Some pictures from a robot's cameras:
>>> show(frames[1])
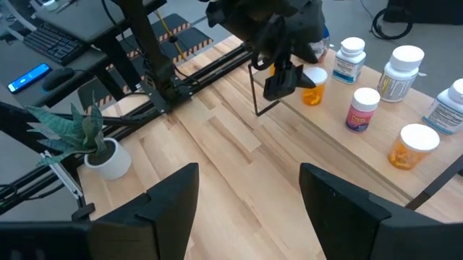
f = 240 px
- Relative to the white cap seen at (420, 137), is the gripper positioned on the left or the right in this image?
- Left.
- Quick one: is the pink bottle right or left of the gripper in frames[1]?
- Right.
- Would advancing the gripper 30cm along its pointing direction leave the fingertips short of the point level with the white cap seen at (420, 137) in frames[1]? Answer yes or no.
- No.
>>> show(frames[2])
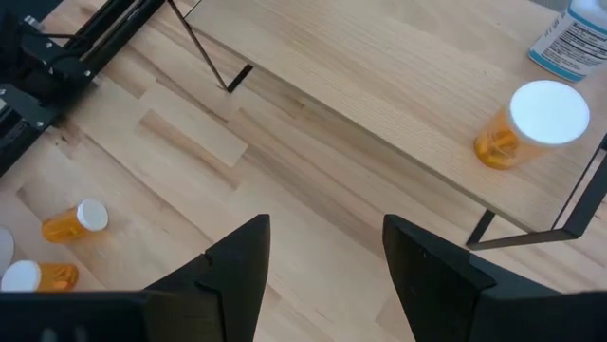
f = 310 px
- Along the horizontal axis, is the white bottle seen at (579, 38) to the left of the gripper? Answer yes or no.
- No.
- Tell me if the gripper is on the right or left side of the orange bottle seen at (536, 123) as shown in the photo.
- Left.
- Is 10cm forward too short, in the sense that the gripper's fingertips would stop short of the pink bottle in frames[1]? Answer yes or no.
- Yes.
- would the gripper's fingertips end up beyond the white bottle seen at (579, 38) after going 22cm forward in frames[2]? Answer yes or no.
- Yes.
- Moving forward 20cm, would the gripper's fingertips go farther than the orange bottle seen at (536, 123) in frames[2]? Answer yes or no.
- Yes.
